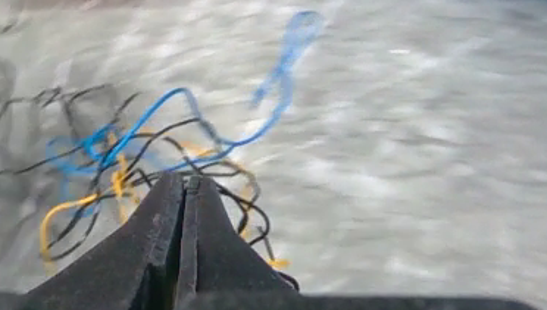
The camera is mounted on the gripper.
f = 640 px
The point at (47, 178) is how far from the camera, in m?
0.405

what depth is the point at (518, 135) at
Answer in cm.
36.3

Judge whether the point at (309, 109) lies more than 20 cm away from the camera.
yes

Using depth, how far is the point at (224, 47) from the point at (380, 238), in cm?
14.7

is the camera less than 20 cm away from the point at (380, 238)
no

